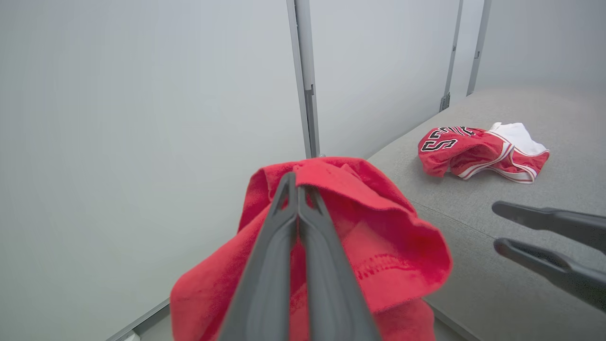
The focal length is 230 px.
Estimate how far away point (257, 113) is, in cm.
63.5
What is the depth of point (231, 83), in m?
0.559
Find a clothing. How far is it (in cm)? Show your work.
Location: (461, 150)
Edge pixels: (418, 146), (549, 155)
Apparent span = √((549 - 418)² + (155 - 146)²) = 131 px
Real span ≈ 24.8 cm
Distance from the camera = focal length × real span / apparent span = 230 × 24.8 / 131 = 43.5 cm
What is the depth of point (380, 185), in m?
0.128
